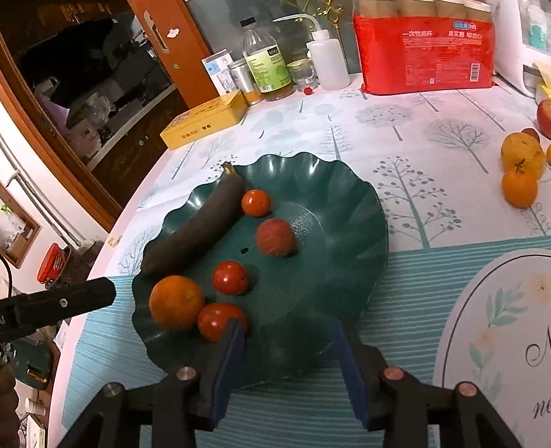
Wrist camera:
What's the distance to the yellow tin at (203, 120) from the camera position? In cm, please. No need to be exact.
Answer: It's about 48 cm away.
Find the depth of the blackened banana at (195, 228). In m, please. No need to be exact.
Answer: Roughly 0.24 m.
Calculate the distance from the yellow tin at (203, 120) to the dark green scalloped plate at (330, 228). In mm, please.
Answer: Estimated: 394 mm.
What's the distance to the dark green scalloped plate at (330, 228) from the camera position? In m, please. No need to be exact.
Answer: It's about 0.21 m away.
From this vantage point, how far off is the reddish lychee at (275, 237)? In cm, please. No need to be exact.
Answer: About 19 cm from the camera.
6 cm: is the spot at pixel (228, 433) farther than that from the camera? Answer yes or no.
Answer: Yes.
